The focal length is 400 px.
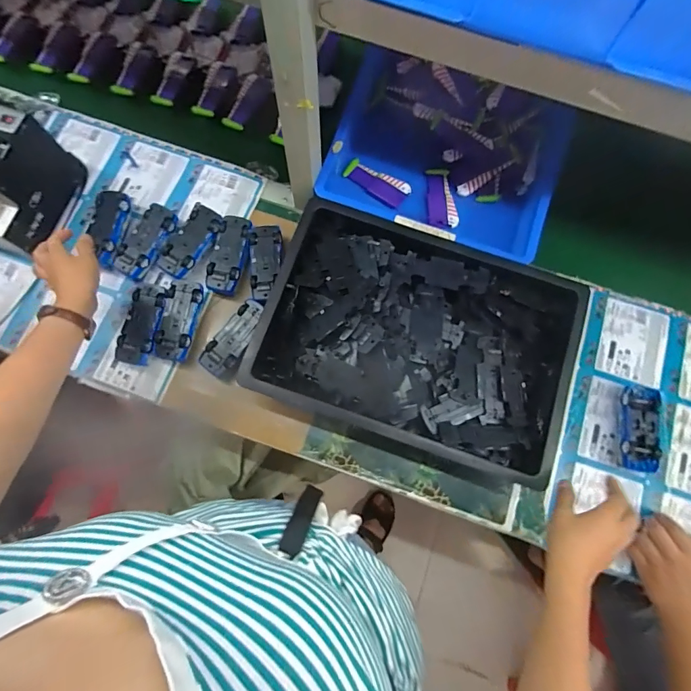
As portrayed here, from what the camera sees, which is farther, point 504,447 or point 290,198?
point 290,198

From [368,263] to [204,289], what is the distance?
27.1cm

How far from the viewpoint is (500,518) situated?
620mm

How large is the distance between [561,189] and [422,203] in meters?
0.251

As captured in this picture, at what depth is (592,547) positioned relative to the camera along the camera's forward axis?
426 millimetres

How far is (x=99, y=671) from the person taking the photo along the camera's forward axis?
0.545 feet

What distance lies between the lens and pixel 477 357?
1.978 ft

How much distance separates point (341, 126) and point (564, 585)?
27.85 inches

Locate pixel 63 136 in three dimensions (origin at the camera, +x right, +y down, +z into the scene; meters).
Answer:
(-0.521, -0.385, 0.745)

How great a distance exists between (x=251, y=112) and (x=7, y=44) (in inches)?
19.53

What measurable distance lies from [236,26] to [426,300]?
64.6 cm

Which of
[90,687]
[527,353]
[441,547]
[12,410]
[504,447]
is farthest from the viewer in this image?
[441,547]

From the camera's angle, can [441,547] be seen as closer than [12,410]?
No

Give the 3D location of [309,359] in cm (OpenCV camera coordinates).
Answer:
(-5.2, 2.0, 58.2)

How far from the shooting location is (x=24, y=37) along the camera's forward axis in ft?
2.561

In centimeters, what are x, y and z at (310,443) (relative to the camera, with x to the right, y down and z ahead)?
(-5.4, 15.4, 63.2)

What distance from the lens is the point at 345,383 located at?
0.574 metres

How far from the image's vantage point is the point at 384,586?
42.0cm

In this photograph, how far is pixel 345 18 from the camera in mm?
431

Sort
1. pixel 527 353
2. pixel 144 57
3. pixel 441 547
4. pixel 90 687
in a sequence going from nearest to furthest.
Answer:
pixel 90 687
pixel 527 353
pixel 144 57
pixel 441 547

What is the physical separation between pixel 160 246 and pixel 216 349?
200mm

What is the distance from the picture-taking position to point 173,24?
0.793 metres
